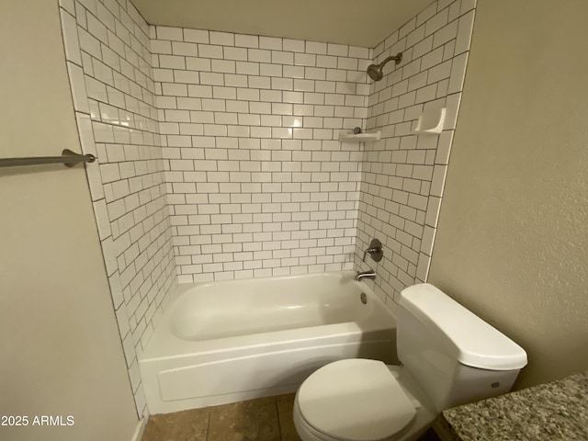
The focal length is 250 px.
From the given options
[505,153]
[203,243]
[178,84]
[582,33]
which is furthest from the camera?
[203,243]

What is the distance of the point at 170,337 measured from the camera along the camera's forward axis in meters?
1.38

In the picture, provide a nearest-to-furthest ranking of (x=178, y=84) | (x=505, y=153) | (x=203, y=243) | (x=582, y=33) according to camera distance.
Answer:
1. (x=582, y=33)
2. (x=505, y=153)
3. (x=178, y=84)
4. (x=203, y=243)

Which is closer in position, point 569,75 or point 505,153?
point 569,75

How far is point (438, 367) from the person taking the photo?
34.7 inches

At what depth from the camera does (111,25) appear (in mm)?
1052

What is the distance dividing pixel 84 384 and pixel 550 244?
5.16 feet

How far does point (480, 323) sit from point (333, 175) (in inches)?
51.5

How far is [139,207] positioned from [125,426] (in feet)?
3.31

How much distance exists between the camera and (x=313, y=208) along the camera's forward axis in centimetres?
195

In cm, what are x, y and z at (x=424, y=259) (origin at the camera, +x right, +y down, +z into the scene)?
(68, 20, 127)

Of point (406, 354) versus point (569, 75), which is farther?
point (406, 354)

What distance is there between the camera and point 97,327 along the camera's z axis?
91 cm

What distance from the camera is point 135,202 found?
122 centimetres

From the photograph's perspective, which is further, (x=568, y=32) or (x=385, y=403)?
(x=385, y=403)

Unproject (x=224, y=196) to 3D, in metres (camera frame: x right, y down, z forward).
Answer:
(-0.50, -0.18, 1.80)

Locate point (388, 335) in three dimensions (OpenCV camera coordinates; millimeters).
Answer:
(560, 686, 1468)

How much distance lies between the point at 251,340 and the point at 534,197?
1368mm

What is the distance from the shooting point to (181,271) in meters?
1.88

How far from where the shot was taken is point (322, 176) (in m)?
1.90

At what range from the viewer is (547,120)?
2.44 ft

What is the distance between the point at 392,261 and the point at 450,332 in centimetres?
74

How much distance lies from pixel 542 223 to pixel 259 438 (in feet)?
5.04
